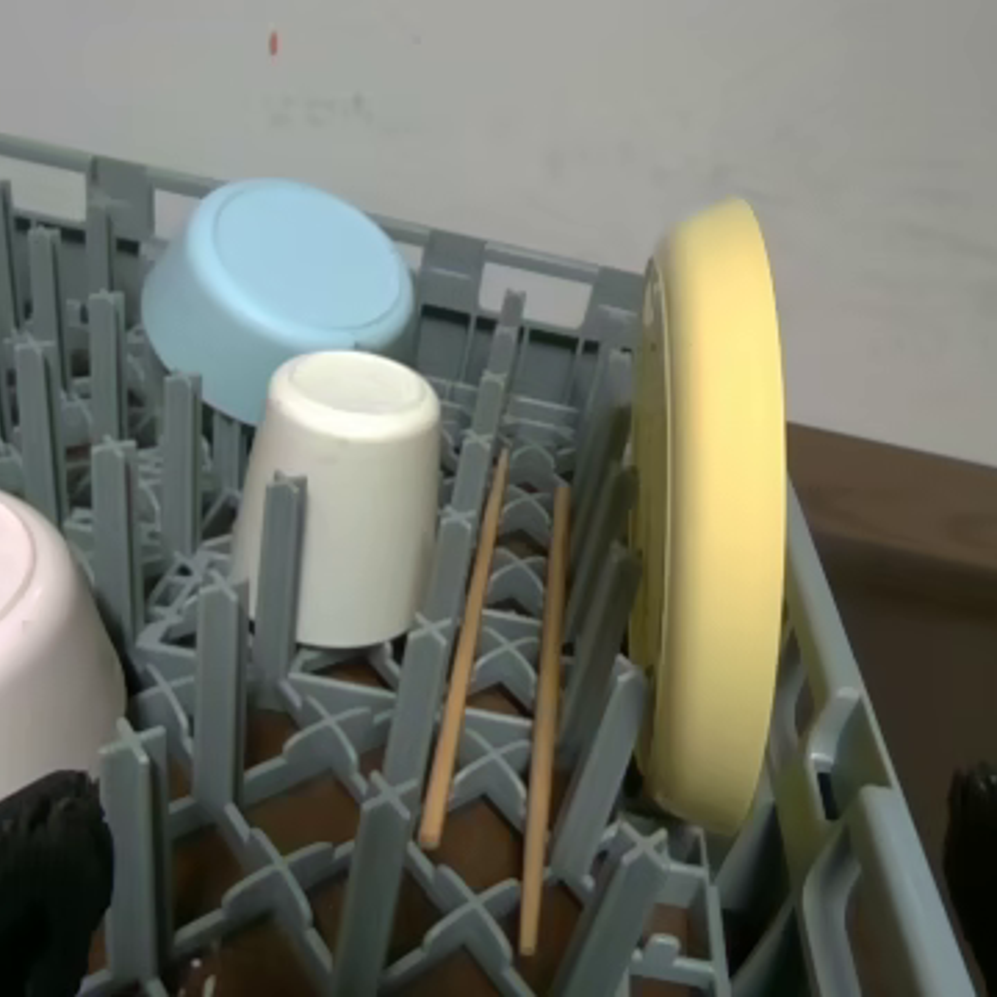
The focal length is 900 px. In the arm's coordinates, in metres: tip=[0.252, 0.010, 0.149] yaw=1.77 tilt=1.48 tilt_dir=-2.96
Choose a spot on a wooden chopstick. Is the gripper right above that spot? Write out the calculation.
Wooden chopstick: pixel (438, 804)
Spot straight below the gripper: below the picture
Error right in the picture ≈ 0.008 m
Error up in the picture ≈ 0.116 m
Picture right, in the arm's axes = (cos(yaw), sin(yaw)) = (cos(1.77), sin(1.77)) = (-0.198, 0.980)
Picture up, in the arm's axes = (-sin(yaw), cos(yaw)) = (-0.980, -0.198)
Move = error right * picture right + error up * picture up = 0.008 * (-0.198, 0.980) + 0.116 * (-0.980, -0.198) = (-0.115, -0.015) m
Target = tip + move = (0.252, 0.010) + (-0.115, -0.015) = (0.137, -0.005) m
Distance to move = sqrt((-0.115)^2 + (-0.015)^2) = 0.116 m
Lined up (within 0.02 m)? 0.116 >= 0.02, so no
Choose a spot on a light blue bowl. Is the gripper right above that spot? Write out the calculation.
Light blue bowl: pixel (278, 281)
Spot straight below the gripper: below the picture
Error right in the picture ≈ -0.086 m
Error up in the picture ≈ 0.290 m
Picture right, in the arm's axes = (cos(yaw), sin(yaw)) = (cos(1.77), sin(1.77)) = (-0.198, 0.980)
Picture up, in the arm's axes = (-sin(yaw), cos(yaw)) = (-0.980, -0.198)
Move = error right * picture right + error up * picture up = -0.086 * (-0.198, 0.980) + 0.290 * (-0.980, -0.198) = (-0.267, -0.142) m
Target = tip + move = (0.252, 0.010) + (-0.267, -0.142) = (-0.015, -0.132) m
Distance to move = sqrt((-0.267)^2 + (-0.142)^2) = 0.302 m
Lined up (within 0.02 m)? 0.302 >= 0.02, so no
